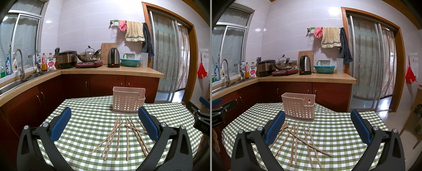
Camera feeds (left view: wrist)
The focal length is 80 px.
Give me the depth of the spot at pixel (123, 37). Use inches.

43.8

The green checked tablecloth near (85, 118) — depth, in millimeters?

412

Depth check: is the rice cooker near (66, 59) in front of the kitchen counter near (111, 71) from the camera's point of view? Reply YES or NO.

NO

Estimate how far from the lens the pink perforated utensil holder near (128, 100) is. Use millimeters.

416

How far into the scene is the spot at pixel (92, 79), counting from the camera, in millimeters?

822

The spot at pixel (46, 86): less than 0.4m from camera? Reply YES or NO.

NO

